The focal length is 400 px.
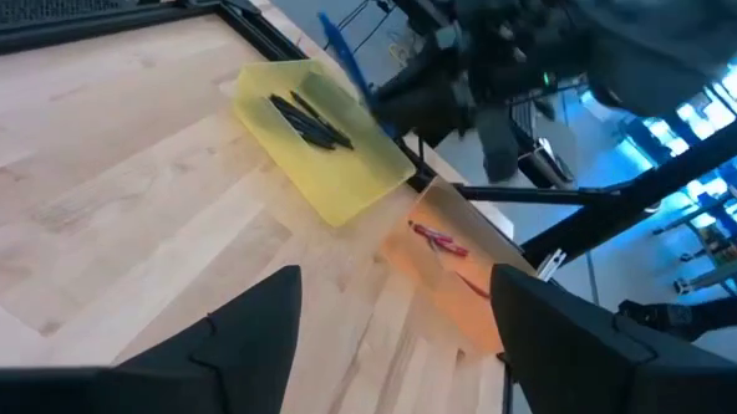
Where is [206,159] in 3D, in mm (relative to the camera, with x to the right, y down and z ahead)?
(-200, -58, 493)

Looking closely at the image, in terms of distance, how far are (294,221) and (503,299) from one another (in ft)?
1.448

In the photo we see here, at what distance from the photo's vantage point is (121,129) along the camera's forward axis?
0.444m

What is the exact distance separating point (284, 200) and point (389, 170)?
0.228m

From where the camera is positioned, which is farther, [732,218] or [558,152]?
[732,218]

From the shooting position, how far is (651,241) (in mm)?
4814

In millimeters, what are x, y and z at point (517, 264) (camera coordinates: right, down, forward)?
(260, 100, 707)

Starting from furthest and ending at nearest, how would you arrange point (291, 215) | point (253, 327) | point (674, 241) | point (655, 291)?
point (674, 241), point (655, 291), point (291, 215), point (253, 327)

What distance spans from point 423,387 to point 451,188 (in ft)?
1.116

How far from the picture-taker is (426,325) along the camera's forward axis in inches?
21.84

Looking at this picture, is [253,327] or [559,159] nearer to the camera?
[253,327]

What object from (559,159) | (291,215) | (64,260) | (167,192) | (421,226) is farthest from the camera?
(559,159)

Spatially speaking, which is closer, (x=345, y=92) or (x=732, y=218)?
(x=345, y=92)

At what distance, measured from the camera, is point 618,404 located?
6.2cm

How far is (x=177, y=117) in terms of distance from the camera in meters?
0.504

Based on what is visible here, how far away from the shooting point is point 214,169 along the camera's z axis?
0.492m

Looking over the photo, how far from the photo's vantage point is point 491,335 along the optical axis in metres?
0.588

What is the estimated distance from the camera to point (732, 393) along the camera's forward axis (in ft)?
0.149

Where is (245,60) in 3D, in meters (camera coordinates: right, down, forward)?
(-0.203, -0.243, 0.665)

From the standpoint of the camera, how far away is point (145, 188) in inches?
16.52

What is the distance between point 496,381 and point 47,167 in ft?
1.968

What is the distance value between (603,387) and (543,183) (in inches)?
45.64

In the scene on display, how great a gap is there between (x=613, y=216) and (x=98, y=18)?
0.794 meters
